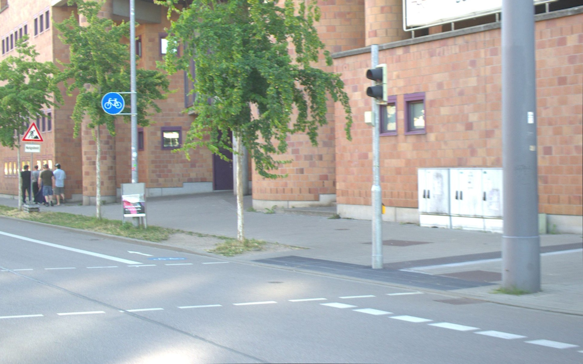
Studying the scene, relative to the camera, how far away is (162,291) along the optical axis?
15.0 meters

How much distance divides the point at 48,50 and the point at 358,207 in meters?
23.8

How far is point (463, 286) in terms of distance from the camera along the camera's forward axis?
14.9m

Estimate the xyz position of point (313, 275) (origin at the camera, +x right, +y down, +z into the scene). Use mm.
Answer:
(392, 1600, 17196)

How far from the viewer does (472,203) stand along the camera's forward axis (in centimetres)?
2323

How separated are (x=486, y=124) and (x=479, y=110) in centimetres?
40

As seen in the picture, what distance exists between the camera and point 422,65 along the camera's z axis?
83.8ft

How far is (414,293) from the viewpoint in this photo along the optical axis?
14.4 m

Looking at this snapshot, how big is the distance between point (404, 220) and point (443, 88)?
3.62 m

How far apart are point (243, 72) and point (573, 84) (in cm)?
674

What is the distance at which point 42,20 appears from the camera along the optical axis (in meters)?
48.3

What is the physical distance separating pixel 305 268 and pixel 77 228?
15.7 m

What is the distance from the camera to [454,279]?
51.7 feet

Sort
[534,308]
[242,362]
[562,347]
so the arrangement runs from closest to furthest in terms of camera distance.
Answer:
[242,362] < [562,347] < [534,308]

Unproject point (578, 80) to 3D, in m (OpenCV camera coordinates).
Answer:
(5.80, -1.96, 20.90)

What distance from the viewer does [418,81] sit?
25.7 meters

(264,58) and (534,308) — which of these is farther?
(264,58)

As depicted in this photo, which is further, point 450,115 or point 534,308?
point 450,115

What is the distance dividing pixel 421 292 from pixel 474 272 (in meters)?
2.39

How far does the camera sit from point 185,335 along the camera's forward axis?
1059 centimetres

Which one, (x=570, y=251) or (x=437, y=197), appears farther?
(x=437, y=197)

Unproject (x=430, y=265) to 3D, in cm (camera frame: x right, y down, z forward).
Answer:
(240, 148, 1778)

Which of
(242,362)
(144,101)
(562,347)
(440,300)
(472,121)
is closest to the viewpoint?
(242,362)
